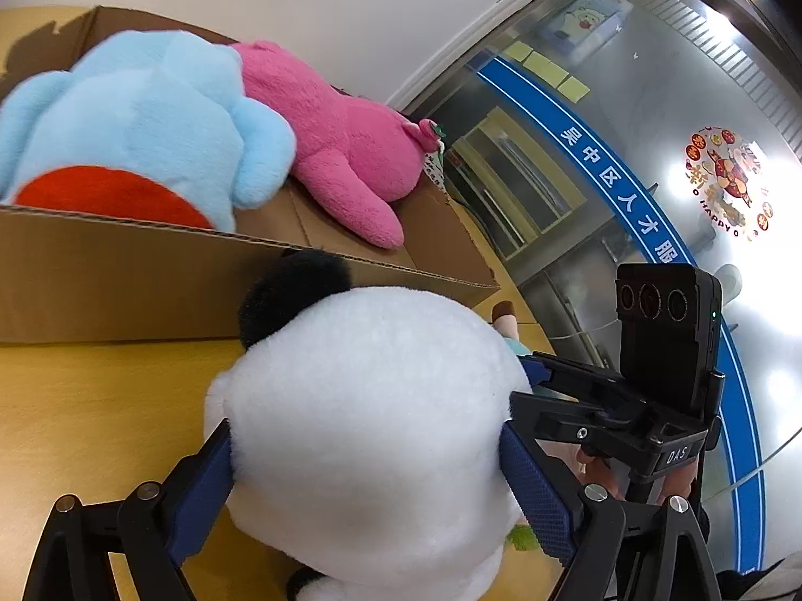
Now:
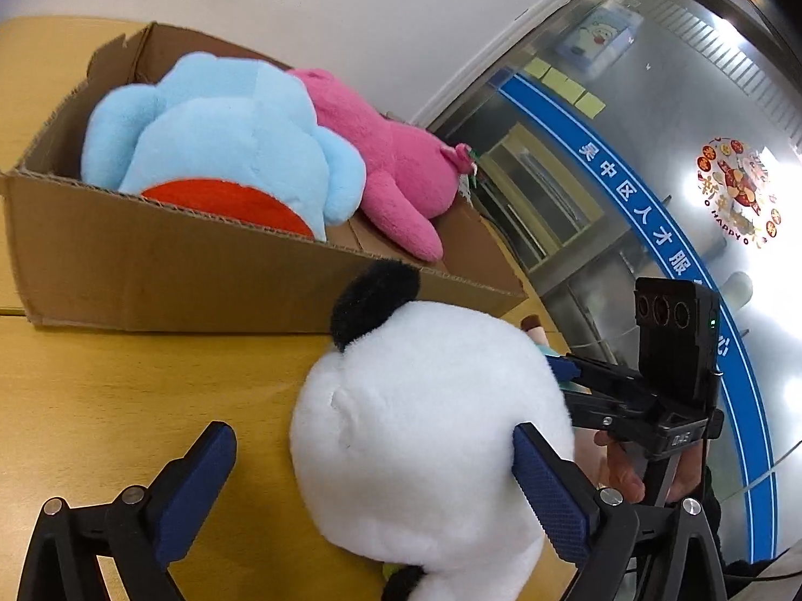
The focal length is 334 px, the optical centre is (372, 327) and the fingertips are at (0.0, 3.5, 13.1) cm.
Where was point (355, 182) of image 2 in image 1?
[279, 157]
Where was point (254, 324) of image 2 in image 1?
[160, 328]
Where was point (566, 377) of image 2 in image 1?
[535, 380]
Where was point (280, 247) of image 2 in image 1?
[157, 240]
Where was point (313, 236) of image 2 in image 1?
[207, 223]
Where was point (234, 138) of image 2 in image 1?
[112, 114]
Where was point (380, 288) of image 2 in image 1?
[287, 282]
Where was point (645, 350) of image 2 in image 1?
[629, 348]
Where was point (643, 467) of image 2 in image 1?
[624, 486]
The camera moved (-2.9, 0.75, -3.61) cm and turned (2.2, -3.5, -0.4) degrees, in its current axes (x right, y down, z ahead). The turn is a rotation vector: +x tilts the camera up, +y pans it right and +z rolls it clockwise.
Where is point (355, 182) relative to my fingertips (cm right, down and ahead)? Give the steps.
Match in image 1: (279, 157)
Lens distortion: too large to triangulate
Depth ≈ 19.4 cm
Right of the camera ≈ -1.1 cm
Down from the camera ≈ -9.0 cm
Offset = (right, down, depth) − fingertips = (-1.1, -9.0, 19.4) − (0.0, 3.5, 13.1) = (-1.1, -12.5, 6.3) cm
If I closed now, would that point be between the fingertips? no
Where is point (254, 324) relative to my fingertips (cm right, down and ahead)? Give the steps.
Match in image 1: (160, 328)
Lens distortion: too large to triangulate
Depth ≈ 18.0 cm
Right of the camera ≈ -6.6 cm
Down from the camera ≈ -0.2 cm
Offset = (right, down, depth) − fingertips = (-6.6, -0.2, 18.0) − (0.0, 3.5, 13.1) = (-6.6, -3.7, 4.9) cm
If I closed now, would that point be between the fingertips? no
